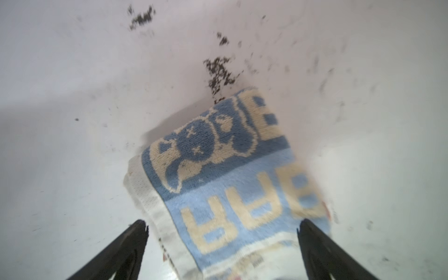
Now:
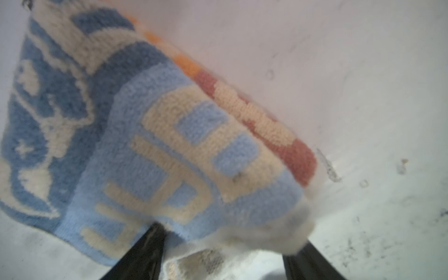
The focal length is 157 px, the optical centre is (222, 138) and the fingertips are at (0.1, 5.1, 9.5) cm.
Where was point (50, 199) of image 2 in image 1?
[186, 181]
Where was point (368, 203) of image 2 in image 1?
[350, 242]
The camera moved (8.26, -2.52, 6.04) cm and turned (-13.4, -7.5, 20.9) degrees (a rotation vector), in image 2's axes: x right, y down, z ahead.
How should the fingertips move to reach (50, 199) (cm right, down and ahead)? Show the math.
In image 1: (186, 181)
Lens distortion: small
Corrected for the turn = (186, 181) rotated by (13.4, 7.5, -20.9) degrees = (218, 149)
Shift in x = 218 - 50 = 168 px
Pixels from centre = 218 - 222 = -4 px
Depth = (focal length × move right - pixels from centre × move ahead) / shift = (157 × 8.26 - (-4) × 6.04) / 168 = (1296.82 - (-24.16)) / 168 = 1320.98 / 168 = 7.9 cm
Right of the camera ≈ -8.6 cm
Down from the camera ≈ 2.9 cm
From the fingertips = (right, down, depth) - fingertips = (-8.6, 2.9, 7.9) - (0.1, 5.1, 9.5) = (-8.7, -2.2, -1.6) cm
Between the fingers? no
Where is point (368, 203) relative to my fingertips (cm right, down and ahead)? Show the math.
In image 1: (350, 242)
Lens distortion: small, but non-square pixels can throw off triangulation
Estimated depth ≈ 7.7 cm
Right of the camera ≈ 7.2 cm
Down from the camera ≈ 3.0 cm
From the fingertips = (right, down, depth) - fingertips = (7.2, 3.0, 7.7) - (0.1, 5.1, 9.5) = (7.1, -2.1, -1.8) cm
Between the fingers? no
